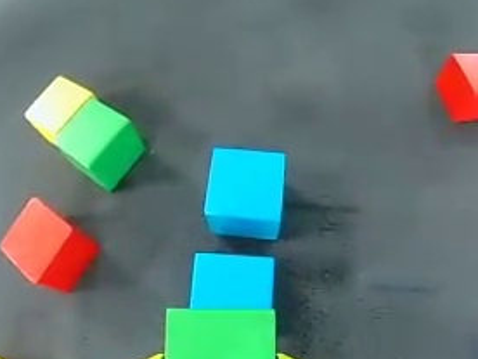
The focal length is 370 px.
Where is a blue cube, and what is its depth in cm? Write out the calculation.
Position in the image: (243, 205)
Edge pixels: (206, 189), (283, 197)
Size in the image = √((283 − 206)² + (197 − 189)²) = 77 px
Actual size ≈ 3.1 cm
Depth = focal length × actual size / size in the image = 370 × 3.1 / 77 = 14.9 cm
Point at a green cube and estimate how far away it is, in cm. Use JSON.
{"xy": [219, 351], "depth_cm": 9.2}
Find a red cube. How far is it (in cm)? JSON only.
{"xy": [45, 247], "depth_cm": 14.3}
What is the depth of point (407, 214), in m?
0.166
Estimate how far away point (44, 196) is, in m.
0.184
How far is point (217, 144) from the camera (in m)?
0.185
